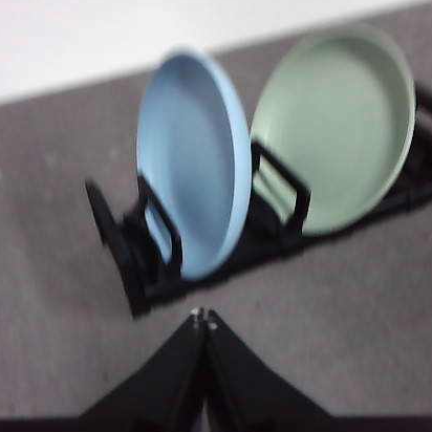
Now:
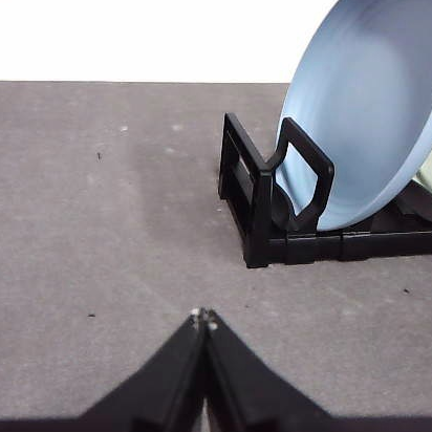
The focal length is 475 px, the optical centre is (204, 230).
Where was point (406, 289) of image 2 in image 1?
[258, 306]
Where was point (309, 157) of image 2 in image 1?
[162, 215]
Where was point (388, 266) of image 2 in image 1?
[244, 284]
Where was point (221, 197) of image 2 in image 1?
[103, 243]
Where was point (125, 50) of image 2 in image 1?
out of view
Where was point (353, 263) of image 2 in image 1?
[218, 289]
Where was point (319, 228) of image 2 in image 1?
[183, 276]
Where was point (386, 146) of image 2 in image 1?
[218, 201]
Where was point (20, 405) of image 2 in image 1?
out of view
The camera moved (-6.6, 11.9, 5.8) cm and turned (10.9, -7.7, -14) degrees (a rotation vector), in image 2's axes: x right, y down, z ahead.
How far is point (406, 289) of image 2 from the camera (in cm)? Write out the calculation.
In image 1: (258, 306)
Lens distortion: small
With the camera's turn undone = (258, 306) rotated by (-10.9, 7.7, 14) degrees = (295, 425)
Shift in y = 425 - 289 = 136 px
Pixels from centre = 425 - 230 = 195 px
Depth = (focal length * move down - pixels from centre * move ahead) / shift = (475 * 11.9 - 195 * 5.8) / 136 = (5652.5 - 1131) / 136 = 4521.5 / 136 = 33.2 cm
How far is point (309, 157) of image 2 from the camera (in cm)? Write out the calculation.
In image 1: (162, 215)
Lens distortion: small
With the camera's turn undone = (162, 215) rotated by (-10.9, 7.7, 14) degrees = (219, 303)
Shift in y = 303 - 157 = 146 px
Pixels from centre = 303 - 230 = 73 px
Depth = (focal length * move down - pixels from centre * move ahead) / shift = (475 * 11.9 - 73 * 5.8) / 146 = (5652.5 - 423.4) / 146 = 5229.1 / 146 = 35.8 cm
